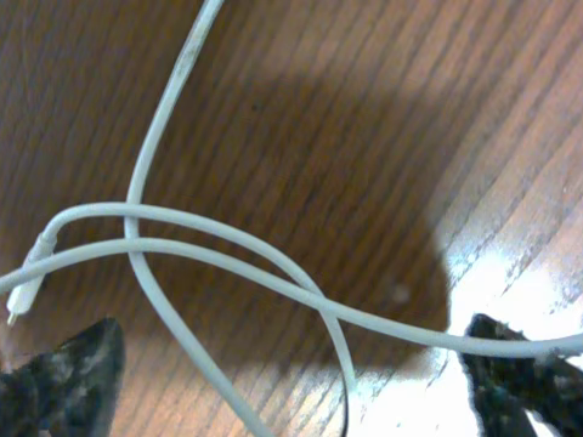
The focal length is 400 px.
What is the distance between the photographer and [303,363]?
4.43 inches

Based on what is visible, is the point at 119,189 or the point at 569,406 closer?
the point at 569,406

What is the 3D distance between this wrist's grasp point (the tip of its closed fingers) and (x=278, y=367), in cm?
2.0

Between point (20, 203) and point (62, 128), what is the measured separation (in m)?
0.025

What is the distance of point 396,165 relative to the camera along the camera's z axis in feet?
0.334

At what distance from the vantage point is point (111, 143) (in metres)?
0.105

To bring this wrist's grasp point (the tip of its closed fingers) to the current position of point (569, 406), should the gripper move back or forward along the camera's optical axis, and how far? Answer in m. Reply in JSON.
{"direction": "back", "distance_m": 0.029}

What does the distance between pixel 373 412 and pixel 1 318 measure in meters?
0.113

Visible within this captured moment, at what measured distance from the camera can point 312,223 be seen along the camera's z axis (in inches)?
4.16

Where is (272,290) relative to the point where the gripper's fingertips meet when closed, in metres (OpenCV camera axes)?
(-0.004, -0.014, 0.014)

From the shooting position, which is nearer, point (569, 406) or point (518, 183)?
point (569, 406)

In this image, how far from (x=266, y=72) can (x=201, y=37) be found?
19 mm

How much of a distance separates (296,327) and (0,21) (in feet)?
0.373

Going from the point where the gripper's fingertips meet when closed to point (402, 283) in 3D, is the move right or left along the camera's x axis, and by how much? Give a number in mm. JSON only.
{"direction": "right", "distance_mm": 31}

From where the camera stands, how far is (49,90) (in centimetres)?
10.4

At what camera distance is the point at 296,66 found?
0.099m

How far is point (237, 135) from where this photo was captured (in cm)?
10.3

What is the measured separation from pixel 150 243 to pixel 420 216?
70mm

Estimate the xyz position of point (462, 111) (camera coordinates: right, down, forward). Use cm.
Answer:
(4.3, -2.7, 9.9)

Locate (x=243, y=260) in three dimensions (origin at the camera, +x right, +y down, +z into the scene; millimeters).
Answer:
(-13, 11, 108)

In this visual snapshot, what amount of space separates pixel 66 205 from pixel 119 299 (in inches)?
1.19

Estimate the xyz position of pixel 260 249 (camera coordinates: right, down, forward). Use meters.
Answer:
(-0.008, 0.008, 0.104)

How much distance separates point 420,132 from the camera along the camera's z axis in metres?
0.100

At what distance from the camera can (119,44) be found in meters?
0.101
